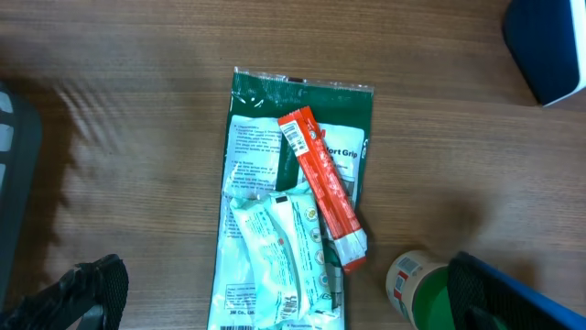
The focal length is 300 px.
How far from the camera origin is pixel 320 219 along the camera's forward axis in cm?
27.5

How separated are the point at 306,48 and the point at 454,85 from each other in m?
0.16

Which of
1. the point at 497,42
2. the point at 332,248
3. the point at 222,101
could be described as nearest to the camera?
the point at 332,248

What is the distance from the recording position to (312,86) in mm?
293

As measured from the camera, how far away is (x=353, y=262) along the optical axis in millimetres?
269

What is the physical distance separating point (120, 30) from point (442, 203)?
37.1 centimetres

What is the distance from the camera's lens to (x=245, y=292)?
0.27m

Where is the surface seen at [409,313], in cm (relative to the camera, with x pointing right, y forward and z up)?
(9.4, 24.0, -11.9)

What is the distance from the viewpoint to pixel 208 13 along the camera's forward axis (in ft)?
0.98

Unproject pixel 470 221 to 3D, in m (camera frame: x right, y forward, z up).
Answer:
(0.185, 0.310, -0.058)

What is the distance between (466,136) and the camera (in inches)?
12.34

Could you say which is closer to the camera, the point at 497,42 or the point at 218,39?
the point at 218,39

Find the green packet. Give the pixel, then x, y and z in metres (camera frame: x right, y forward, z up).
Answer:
[275, 94], at (-0.019, 0.289, 0.069)

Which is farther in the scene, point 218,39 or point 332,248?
point 218,39

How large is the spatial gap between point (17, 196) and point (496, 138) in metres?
0.47

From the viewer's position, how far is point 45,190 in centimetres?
28.3

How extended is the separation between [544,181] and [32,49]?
54.2cm

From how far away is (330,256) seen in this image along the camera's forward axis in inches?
10.87
